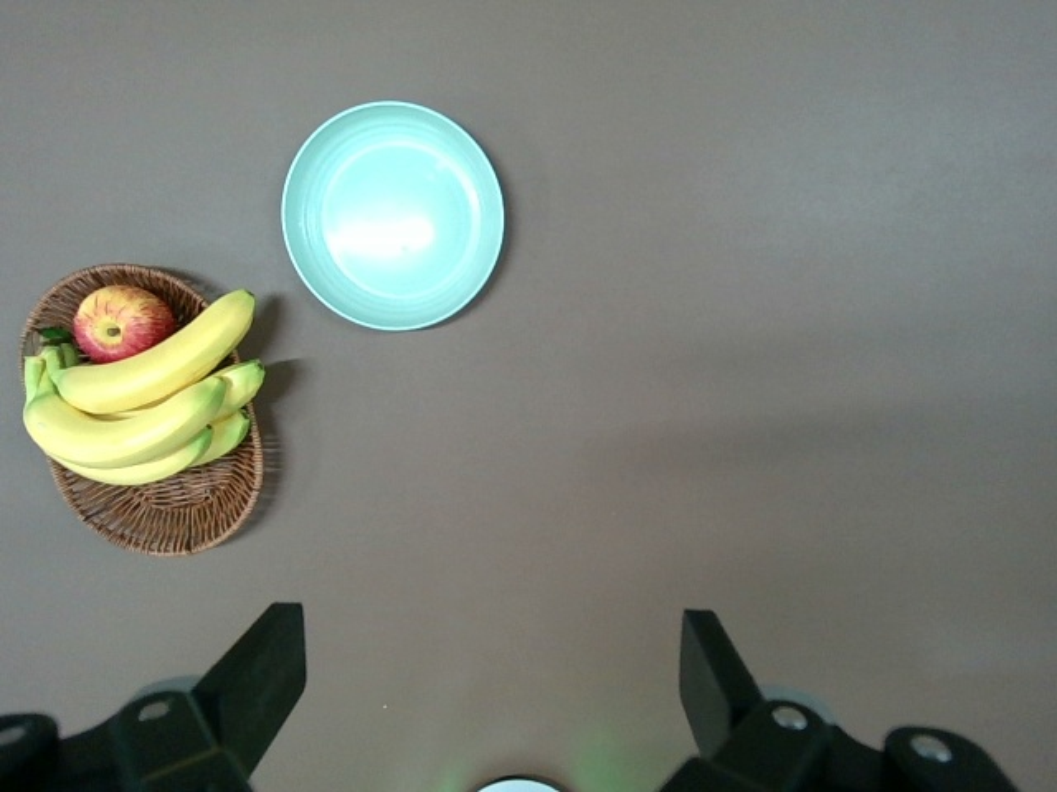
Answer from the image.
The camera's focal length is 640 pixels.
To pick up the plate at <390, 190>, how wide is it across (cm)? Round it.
~20 centimetres
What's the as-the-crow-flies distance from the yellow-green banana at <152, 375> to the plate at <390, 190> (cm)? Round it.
~26 centimetres
